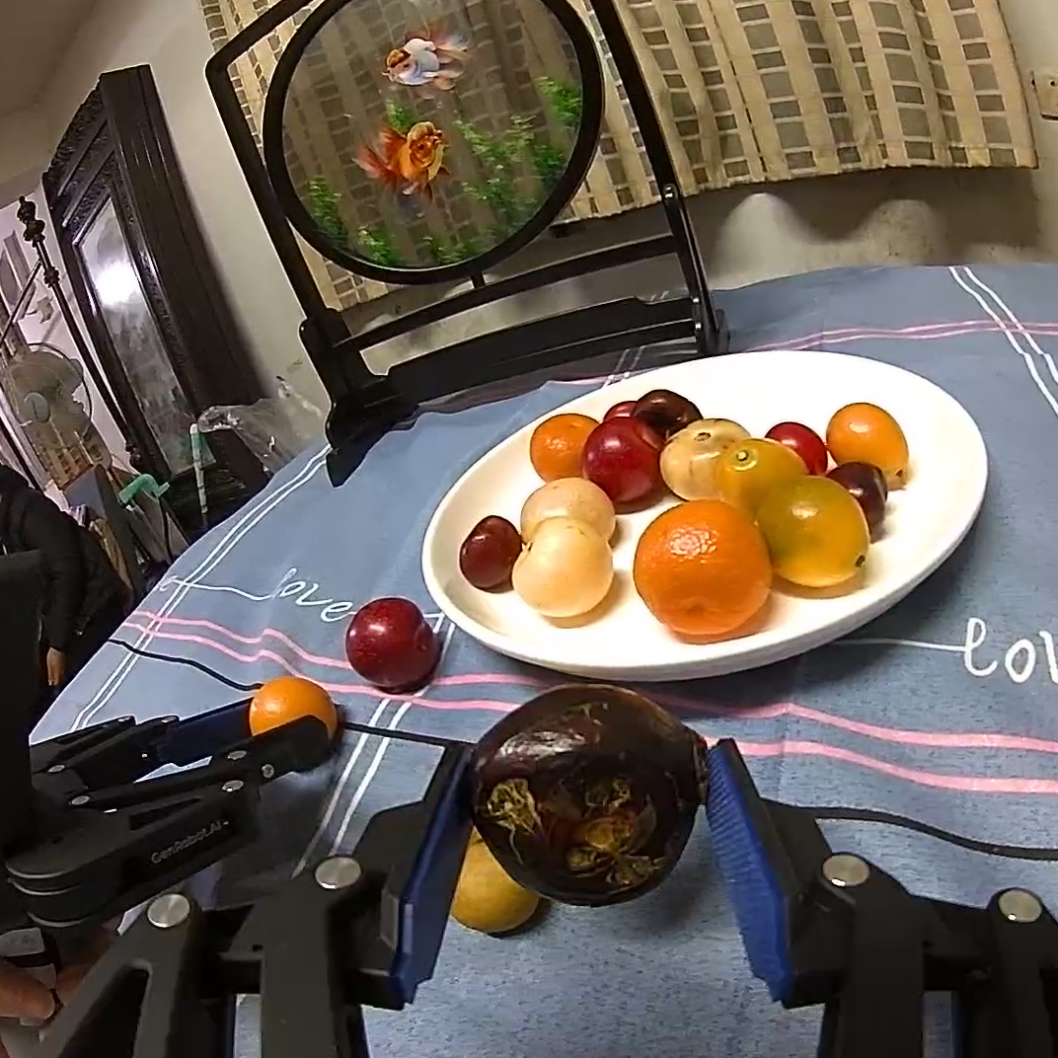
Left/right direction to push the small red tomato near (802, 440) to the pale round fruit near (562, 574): left.
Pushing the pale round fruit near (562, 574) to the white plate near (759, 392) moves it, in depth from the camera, farther
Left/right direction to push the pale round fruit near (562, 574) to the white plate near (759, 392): right.
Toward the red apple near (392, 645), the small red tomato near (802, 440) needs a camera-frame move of 174 millimeters left, 89 millimeters down and 8 millimeters back.
